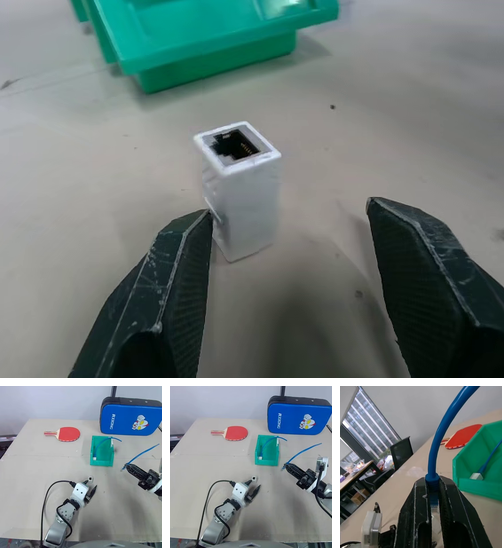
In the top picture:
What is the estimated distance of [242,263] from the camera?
0.107m

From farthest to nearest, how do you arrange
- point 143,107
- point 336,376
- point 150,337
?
point 143,107 > point 336,376 > point 150,337

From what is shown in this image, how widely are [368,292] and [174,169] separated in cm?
8.4

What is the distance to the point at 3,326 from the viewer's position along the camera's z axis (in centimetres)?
9.4

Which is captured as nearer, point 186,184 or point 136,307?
point 136,307

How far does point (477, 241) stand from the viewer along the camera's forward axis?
0.332ft

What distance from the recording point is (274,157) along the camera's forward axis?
3.55 inches

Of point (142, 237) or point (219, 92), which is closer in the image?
point (142, 237)

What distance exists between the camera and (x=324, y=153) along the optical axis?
0.452 ft

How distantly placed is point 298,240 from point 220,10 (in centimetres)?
11.9

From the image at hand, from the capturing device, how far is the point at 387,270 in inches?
3.66

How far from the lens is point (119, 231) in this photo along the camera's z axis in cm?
11.7

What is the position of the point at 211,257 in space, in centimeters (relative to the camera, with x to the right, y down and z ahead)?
(-1.3, 2.1, 10.9)

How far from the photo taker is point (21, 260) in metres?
0.110

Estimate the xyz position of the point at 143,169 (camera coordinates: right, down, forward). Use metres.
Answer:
(-0.042, -0.008, 0.138)

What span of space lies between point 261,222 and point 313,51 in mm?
150

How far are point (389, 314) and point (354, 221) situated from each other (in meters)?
0.033

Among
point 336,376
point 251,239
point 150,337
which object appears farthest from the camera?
point 251,239

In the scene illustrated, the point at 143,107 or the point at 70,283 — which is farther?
the point at 143,107

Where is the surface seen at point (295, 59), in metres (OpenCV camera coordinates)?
(0.026, -0.076, 0.207)

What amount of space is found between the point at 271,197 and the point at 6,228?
0.092 meters

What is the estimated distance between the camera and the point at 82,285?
0.102 meters

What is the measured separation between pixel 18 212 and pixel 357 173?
0.401ft
